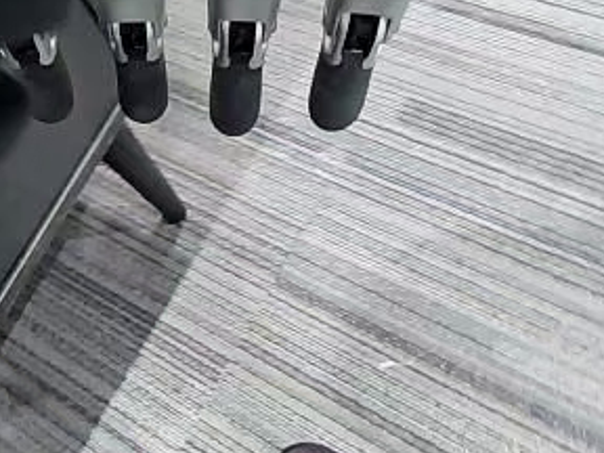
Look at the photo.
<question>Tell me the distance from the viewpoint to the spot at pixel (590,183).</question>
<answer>Somewhere near 626 mm.</answer>
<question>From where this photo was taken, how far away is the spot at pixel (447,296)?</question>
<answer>It's about 603 mm away.</answer>
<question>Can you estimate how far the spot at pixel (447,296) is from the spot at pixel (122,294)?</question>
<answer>Approximately 302 mm.</answer>
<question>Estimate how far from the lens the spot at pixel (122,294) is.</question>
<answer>That's 638 mm.</answer>
